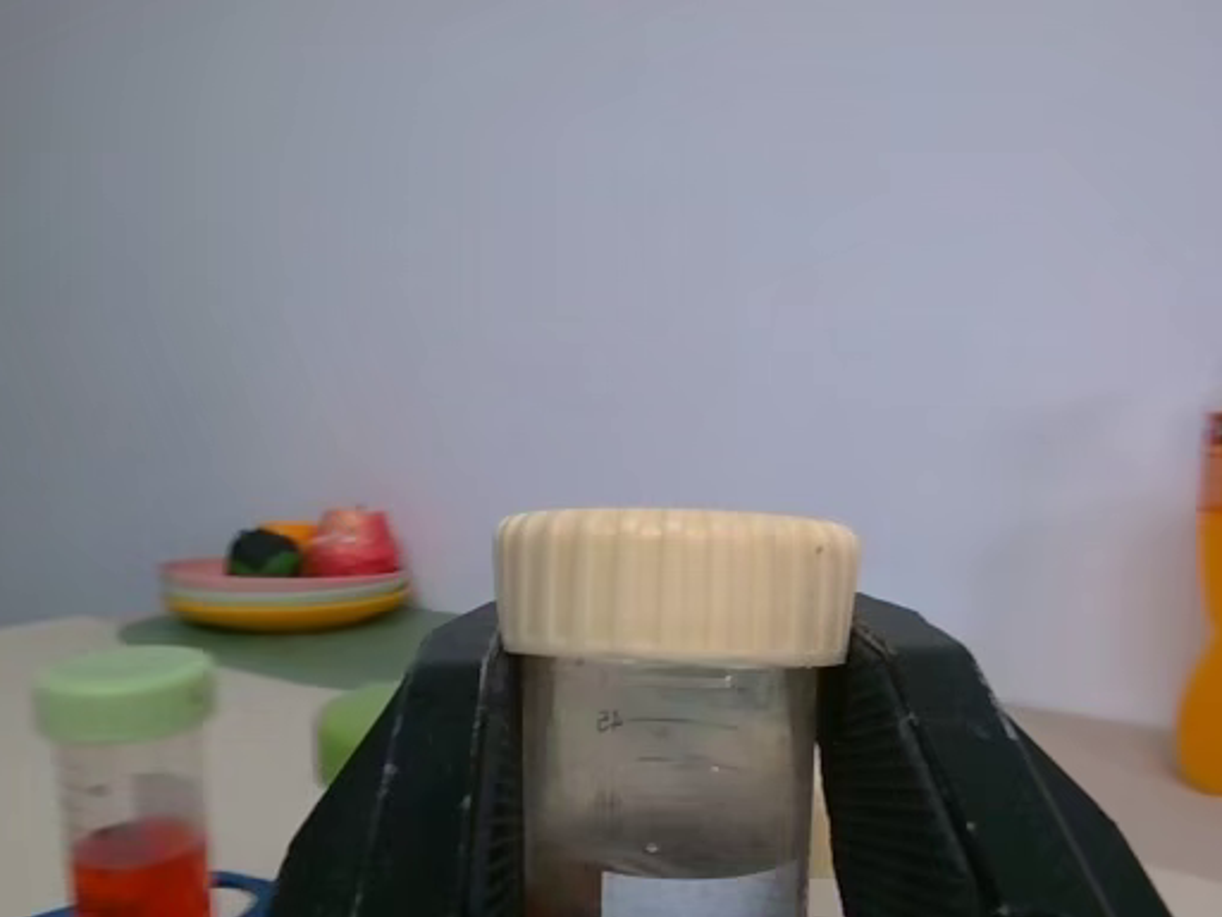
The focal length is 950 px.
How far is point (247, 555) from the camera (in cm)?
73.6
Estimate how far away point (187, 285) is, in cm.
88.4
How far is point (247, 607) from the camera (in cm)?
68.9
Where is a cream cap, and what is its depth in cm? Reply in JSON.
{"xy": [714, 586], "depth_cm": 7.4}
